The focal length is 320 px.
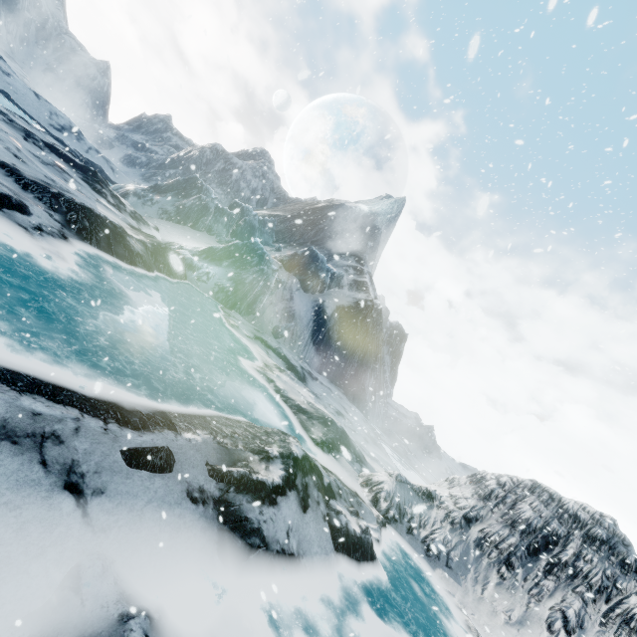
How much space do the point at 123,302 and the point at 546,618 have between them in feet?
54.1

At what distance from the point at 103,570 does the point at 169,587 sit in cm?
86

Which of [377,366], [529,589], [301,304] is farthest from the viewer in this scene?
[377,366]

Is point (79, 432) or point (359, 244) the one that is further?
point (359, 244)

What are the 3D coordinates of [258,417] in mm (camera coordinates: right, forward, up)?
(-2029, 10734, -3338)

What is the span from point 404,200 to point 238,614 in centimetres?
6732

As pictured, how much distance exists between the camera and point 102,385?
586 cm

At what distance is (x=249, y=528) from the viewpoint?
5.11m

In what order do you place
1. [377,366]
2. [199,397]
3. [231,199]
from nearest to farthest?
[199,397] < [377,366] < [231,199]

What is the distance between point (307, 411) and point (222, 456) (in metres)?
8.30

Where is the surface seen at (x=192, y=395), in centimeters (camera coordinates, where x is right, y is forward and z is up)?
(-334, 846, -205)

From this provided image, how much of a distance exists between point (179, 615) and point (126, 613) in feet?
2.78

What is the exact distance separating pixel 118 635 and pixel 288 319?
27.2 meters

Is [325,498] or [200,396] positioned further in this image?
[200,396]

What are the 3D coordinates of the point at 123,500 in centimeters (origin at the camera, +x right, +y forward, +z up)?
(-242, 396, -226)

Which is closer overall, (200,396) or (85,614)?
(85,614)

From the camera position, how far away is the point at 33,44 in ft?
249

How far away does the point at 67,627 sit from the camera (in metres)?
2.68

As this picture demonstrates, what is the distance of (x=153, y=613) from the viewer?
3283 mm

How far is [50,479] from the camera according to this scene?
3.46 m

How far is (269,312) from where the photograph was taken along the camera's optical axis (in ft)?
95.3

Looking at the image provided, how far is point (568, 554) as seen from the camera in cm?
1108

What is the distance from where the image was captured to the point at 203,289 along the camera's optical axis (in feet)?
75.5
